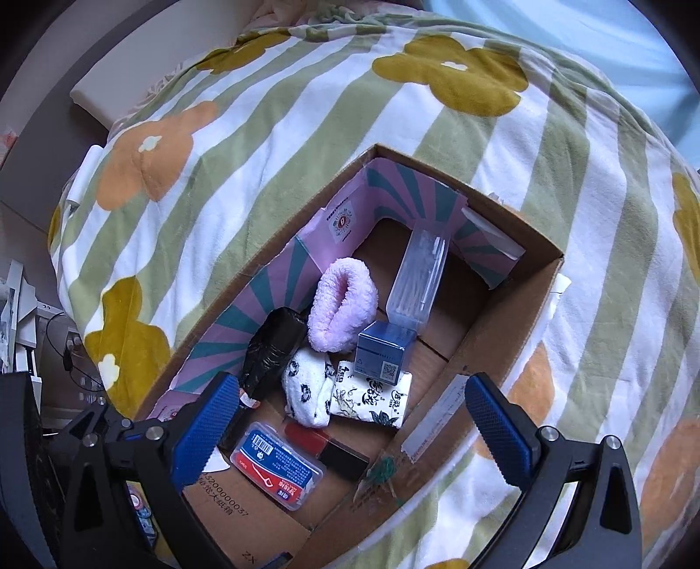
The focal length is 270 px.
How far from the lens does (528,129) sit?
0.24m

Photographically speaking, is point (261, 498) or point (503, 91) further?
point (503, 91)

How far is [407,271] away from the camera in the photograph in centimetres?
19.3

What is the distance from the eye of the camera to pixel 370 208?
0.763 ft

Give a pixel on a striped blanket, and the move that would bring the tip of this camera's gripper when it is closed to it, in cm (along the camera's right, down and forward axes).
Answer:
(306, 109), offset (-6.4, -30.8, 18.5)

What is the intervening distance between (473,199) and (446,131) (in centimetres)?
16.9

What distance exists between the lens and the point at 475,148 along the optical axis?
257 mm

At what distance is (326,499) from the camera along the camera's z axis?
193 millimetres

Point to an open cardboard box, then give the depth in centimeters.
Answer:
(495, 323), 17.7 centimeters

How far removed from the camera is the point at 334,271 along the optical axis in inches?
8.28

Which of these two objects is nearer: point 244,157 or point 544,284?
point 544,284

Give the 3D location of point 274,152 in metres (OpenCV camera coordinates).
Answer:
(-0.100, -0.193, 0.309)

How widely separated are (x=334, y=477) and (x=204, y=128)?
515 millimetres

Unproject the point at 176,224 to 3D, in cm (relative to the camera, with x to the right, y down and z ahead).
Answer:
(-24.3, -10.2, 30.8)

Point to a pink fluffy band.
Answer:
(341, 306)

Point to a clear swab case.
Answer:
(419,280)

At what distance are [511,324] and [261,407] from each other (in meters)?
0.22

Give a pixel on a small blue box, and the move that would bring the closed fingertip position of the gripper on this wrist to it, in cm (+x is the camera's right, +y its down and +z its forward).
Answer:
(384, 355), offset (2.4, 0.5, 6.2)

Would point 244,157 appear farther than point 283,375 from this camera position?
Yes

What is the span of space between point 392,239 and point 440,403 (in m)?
0.16

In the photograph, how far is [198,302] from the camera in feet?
0.93

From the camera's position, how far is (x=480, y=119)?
0.844 feet
